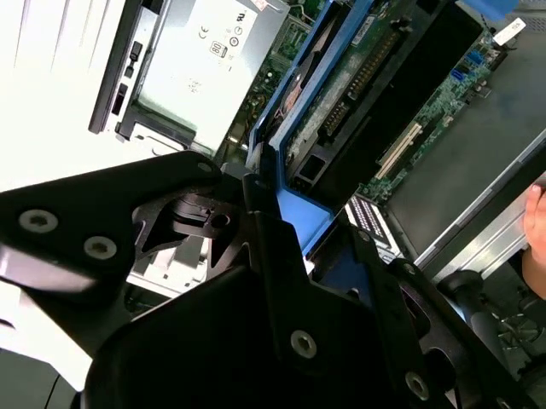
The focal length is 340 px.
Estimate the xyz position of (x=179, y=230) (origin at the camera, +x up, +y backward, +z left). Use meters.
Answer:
(-0.009, -0.106, 0.029)

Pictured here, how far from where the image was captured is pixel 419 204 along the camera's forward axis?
1.370ft

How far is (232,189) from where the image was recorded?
0.12m

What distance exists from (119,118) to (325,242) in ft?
0.71

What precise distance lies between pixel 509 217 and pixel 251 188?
0.57m

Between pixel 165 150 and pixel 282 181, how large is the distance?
0.18 metres

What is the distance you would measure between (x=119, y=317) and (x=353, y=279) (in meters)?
0.07

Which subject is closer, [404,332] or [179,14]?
[404,332]

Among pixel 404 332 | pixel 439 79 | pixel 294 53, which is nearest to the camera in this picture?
pixel 404 332

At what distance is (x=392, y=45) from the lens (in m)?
0.11

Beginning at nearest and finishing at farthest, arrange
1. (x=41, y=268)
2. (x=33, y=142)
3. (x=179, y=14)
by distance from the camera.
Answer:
1. (x=41, y=268)
2. (x=179, y=14)
3. (x=33, y=142)

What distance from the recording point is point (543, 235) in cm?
50.6

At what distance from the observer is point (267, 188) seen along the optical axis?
0.12m

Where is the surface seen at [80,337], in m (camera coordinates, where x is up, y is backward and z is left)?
(-0.025, -0.062, 0.035)

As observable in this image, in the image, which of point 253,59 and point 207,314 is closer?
point 207,314

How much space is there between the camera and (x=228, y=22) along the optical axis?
24.6cm

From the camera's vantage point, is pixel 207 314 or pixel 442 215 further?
pixel 442 215

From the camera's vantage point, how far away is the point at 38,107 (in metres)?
0.43

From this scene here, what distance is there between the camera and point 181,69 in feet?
0.86

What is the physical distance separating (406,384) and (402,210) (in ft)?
1.32

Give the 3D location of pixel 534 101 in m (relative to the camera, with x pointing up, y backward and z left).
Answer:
(0.099, -0.327, -0.258)

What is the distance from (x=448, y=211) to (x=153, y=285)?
1.577 feet

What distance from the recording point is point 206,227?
0.11 m
